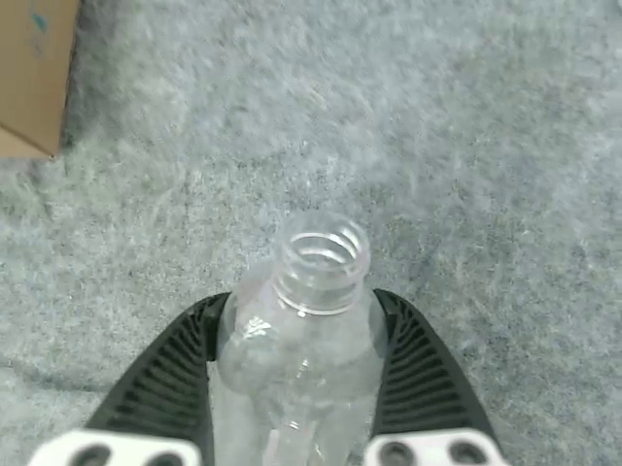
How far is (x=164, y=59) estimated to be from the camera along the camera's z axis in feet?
0.634

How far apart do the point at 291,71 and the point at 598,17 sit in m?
0.142

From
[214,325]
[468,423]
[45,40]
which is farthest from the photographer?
[45,40]

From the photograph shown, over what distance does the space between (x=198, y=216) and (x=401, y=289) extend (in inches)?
3.54

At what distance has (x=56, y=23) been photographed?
178 millimetres

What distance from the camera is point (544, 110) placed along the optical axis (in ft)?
0.629

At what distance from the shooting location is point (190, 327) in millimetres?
113

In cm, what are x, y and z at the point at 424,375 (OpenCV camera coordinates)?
(2.3, 3.1, 9.5)

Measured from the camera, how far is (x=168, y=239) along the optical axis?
183 millimetres

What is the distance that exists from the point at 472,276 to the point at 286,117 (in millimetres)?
104

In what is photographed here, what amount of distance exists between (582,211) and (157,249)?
17.9cm

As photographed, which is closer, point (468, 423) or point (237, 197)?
point (468, 423)

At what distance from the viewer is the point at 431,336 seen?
0.108 m

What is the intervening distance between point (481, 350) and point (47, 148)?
0.632ft

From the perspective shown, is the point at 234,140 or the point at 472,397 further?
the point at 234,140

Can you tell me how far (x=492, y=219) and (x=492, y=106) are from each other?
0.050 m

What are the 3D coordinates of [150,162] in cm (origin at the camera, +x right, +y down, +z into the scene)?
(-7.2, -3.0, 18.7)

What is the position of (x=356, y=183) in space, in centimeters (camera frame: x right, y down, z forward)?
(1.5, -2.2, 18.7)

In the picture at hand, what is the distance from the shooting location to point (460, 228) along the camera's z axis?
0.184 metres

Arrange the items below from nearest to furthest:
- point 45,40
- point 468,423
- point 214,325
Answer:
1. point 468,423
2. point 214,325
3. point 45,40

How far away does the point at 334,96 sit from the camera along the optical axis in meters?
0.192

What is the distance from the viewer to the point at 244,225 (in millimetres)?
184
